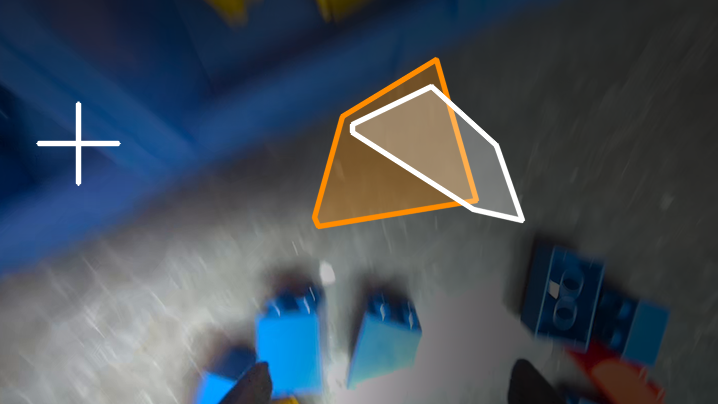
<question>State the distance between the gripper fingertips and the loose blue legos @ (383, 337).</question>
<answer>0.092 m</answer>
